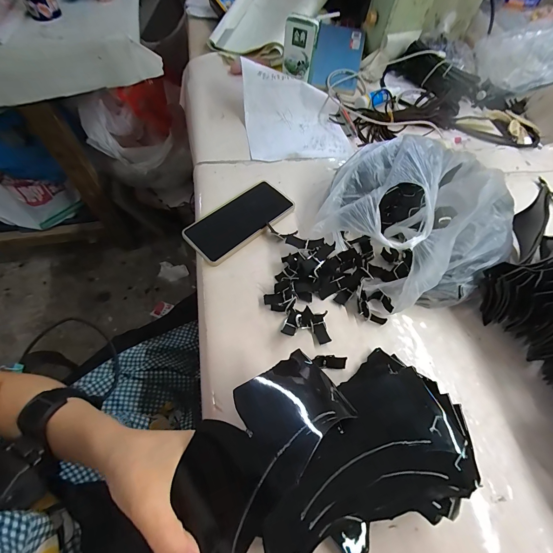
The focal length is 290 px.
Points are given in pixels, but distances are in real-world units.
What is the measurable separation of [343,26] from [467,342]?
750 millimetres

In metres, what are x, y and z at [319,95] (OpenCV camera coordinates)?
(0.083, -0.350, 0.564)

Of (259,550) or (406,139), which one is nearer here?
(259,550)

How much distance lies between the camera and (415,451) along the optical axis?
9.62 inches

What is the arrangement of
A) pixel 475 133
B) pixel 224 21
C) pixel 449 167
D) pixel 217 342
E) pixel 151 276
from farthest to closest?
1. pixel 151 276
2. pixel 224 21
3. pixel 475 133
4. pixel 449 167
5. pixel 217 342

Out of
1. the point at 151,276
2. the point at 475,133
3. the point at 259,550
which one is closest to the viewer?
the point at 259,550

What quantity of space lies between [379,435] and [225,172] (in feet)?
1.399

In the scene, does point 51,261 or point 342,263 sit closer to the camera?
point 342,263

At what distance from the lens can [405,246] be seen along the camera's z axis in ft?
1.140

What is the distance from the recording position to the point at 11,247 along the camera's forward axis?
109.3cm

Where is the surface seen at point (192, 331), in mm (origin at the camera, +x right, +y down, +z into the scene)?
(-144, 94, 497)

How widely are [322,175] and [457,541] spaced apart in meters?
0.481

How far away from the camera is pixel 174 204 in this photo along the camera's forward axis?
1.122 m

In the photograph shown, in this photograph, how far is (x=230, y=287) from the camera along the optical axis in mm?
391

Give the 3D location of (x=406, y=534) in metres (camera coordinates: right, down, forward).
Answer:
(0.122, 0.241, 0.272)

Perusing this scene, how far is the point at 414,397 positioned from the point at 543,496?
0.594 ft

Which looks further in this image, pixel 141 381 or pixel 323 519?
pixel 141 381

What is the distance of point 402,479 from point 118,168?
3.698ft

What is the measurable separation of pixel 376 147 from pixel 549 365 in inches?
13.79

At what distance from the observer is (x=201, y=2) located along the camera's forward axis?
79.9 cm

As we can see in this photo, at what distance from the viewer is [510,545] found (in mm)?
273

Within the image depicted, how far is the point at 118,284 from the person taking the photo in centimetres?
113.7

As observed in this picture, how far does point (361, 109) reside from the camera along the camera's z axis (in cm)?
57.1
